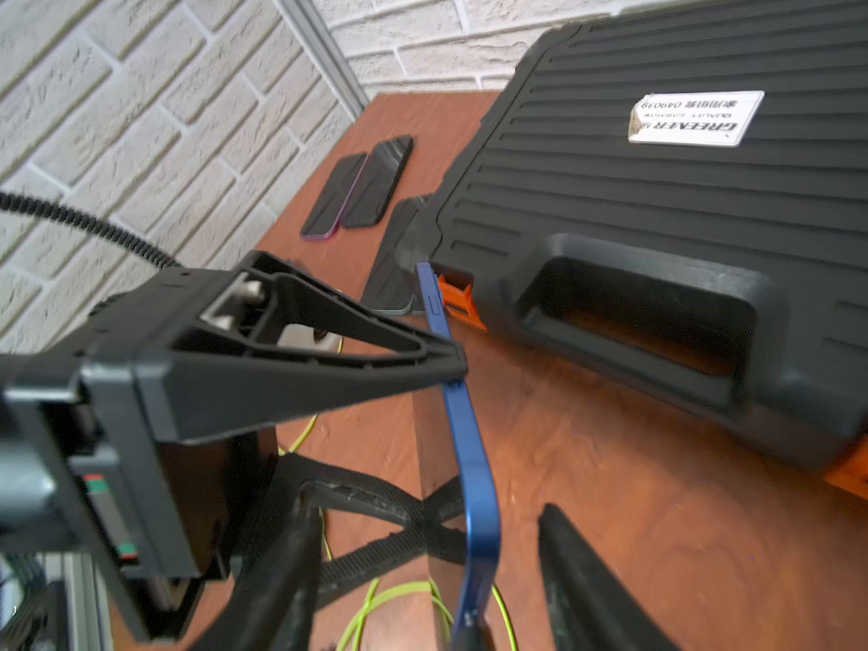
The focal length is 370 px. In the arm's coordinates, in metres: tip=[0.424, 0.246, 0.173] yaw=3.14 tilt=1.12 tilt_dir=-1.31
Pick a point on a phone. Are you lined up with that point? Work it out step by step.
Phone: at (461, 429)
Going straight down, the gripper lands at: (524, 549)
Offset right in the image ≈ 0.010 m (measured in the arm's xy plane; from this camera angle, the point appears left of the landing spot)
Offset up in the image ≈ 0.022 m
Image right, in the arm's axes = (cos(yaw), sin(yaw)) = (cos(3.14), sin(3.14)) = (-1.000, 0.002)
Image up, in the arm's axes = (-sin(yaw), cos(yaw)) = (-0.002, -1.000)
Move = offset right * image right + offset up * image up = 0.010 * (-1.000, 0.002) + 0.022 * (-0.002, -1.000) = (-0.010, -0.022) m
Goal = tip + move = (0.424, 0.246) + (-0.010, -0.022) = (0.414, 0.224) m
Distance to move = sqrt((-0.010)^2 + (-0.022)^2) = 0.024 m
Lined up (within 0.02 m)? 0.024 >= 0.02, so no
